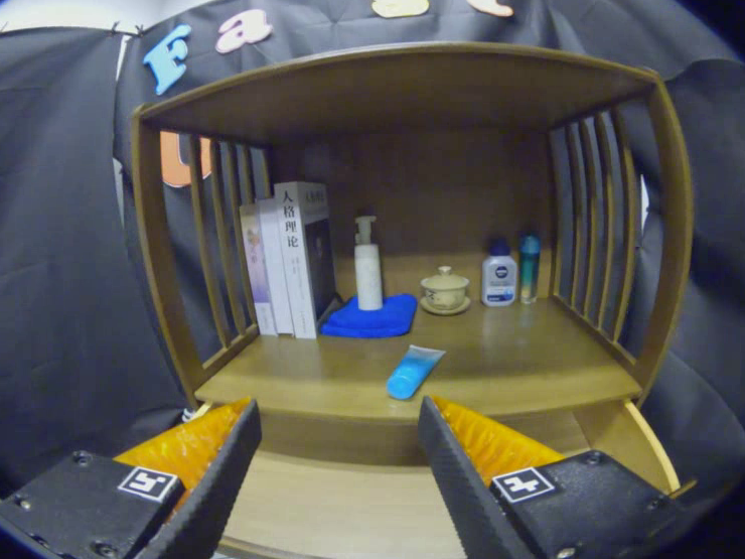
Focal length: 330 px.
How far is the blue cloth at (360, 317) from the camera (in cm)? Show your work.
True span ≈ 13.4 cm
Edges: (328, 320), (413, 314)
Span in the image = √((413 - 328)² + (320 - 314)²) = 85 px
Depth = focal length × true span / span in the image = 330 × 13.4 / 85 = 52.0 cm
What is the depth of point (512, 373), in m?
0.320
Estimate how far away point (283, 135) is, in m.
0.482
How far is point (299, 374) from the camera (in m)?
0.380
